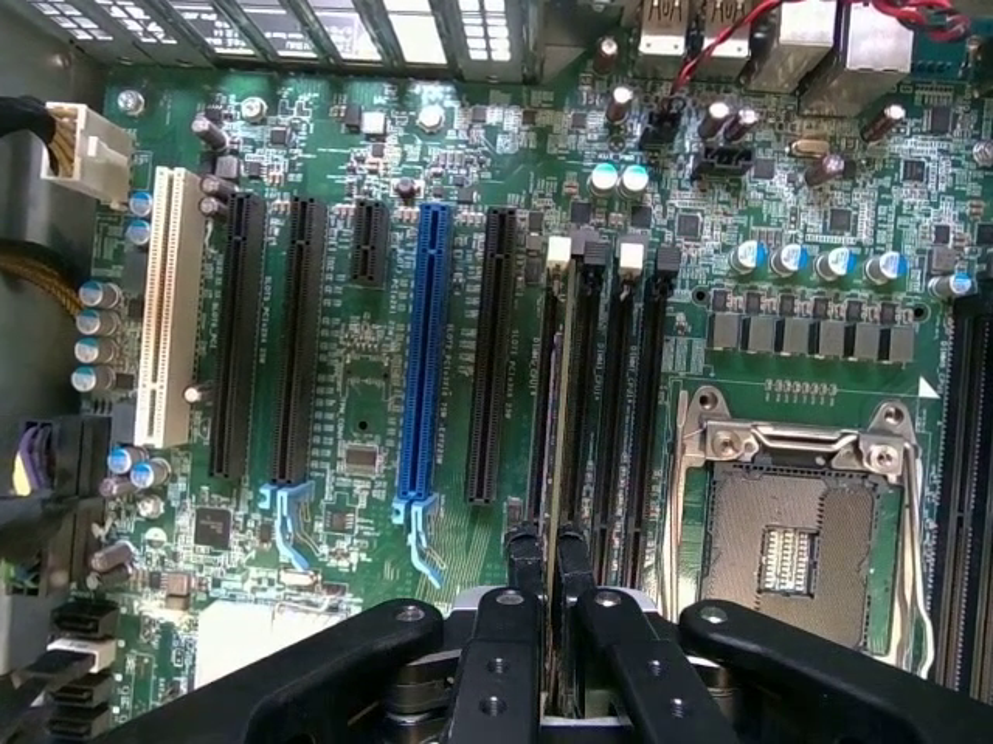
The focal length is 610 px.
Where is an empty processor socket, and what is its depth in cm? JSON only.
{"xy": [798, 543], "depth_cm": 18.6}
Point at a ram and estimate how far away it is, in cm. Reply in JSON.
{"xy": [556, 386], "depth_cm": 18.9}
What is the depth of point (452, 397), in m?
0.195
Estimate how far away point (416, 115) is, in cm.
19.6
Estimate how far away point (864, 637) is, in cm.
18.5
